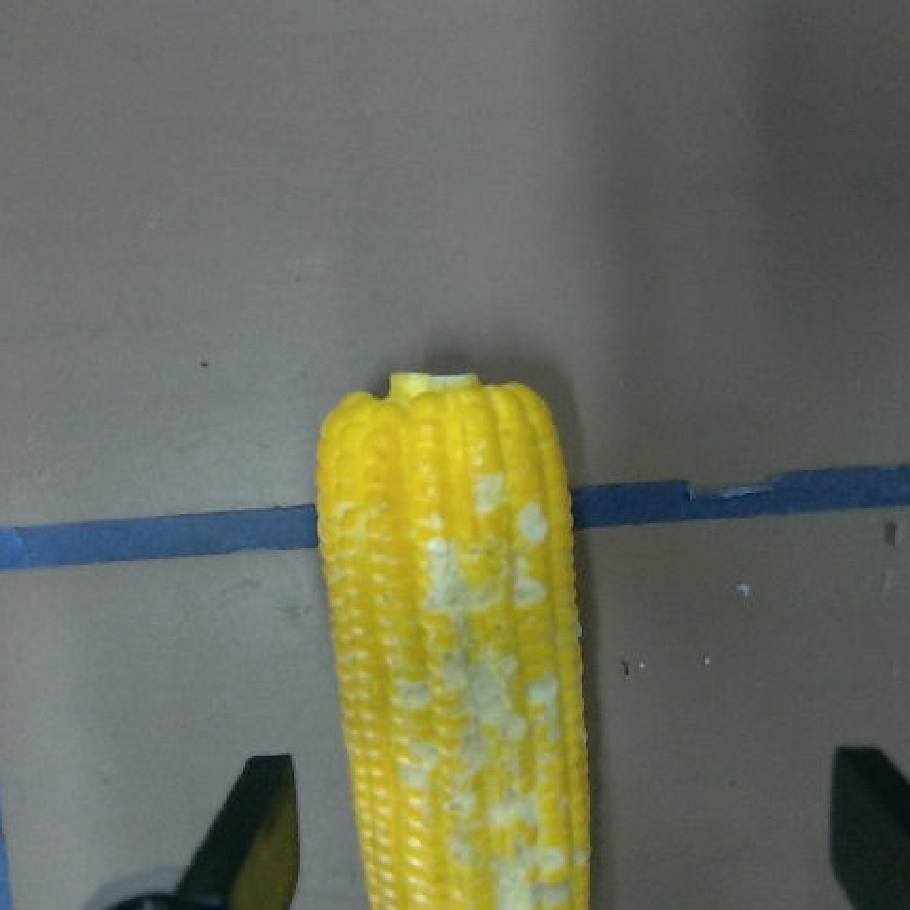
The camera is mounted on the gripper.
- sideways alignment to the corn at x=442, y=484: 0.021 m left
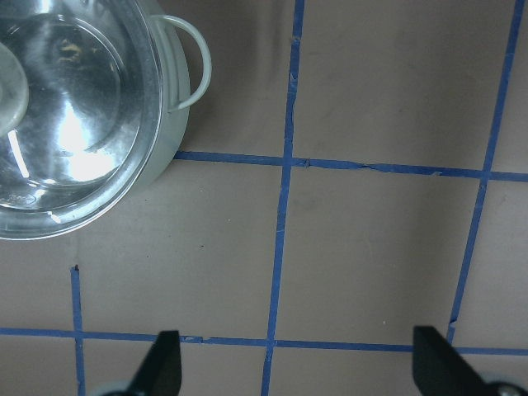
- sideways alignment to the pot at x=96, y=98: 0.176 m left
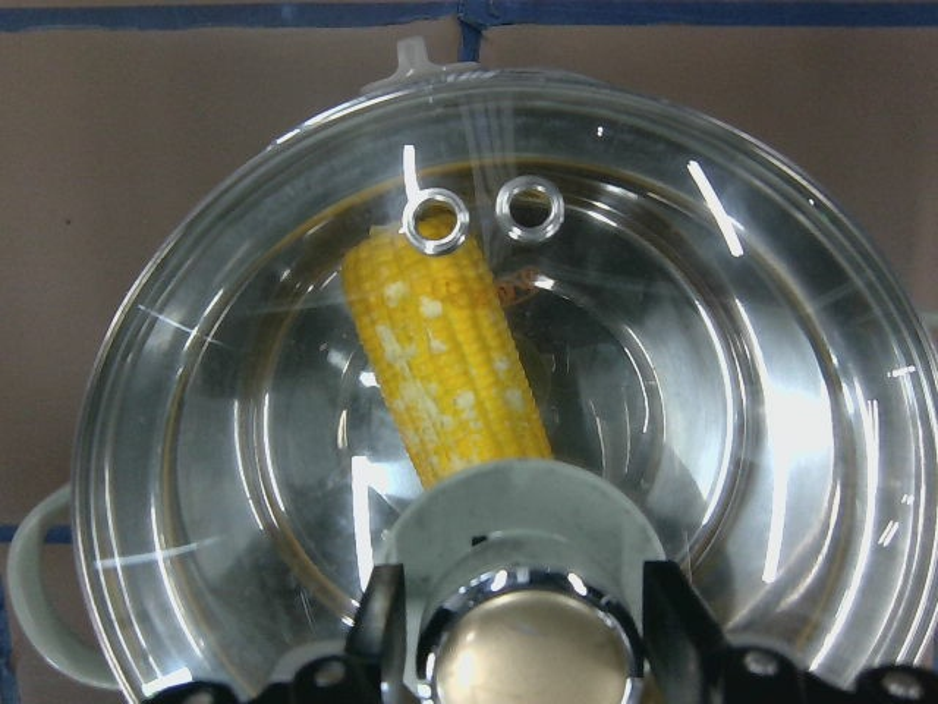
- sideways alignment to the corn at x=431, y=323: 0.025 m left
